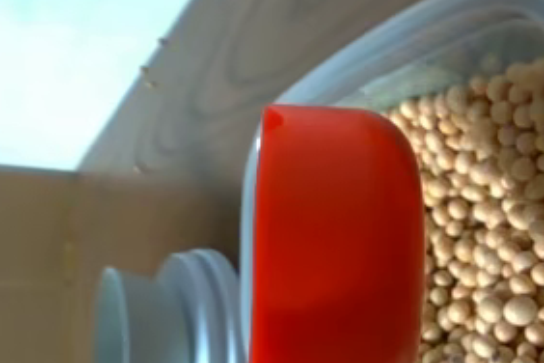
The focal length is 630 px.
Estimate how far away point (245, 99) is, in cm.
44.3
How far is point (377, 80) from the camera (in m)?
0.186
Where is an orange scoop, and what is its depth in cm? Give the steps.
Location: (338, 190)
Endpoints: (253, 269), (423, 277)
Size in the image = sqrt((423 - 253)^2 + (277 - 269)^2) = 170 px
True size: about 3.1 cm
Distance = focal length * true size / size in the image = 630 * 3.1 / 170 = 11.5 cm
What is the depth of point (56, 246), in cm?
119.6
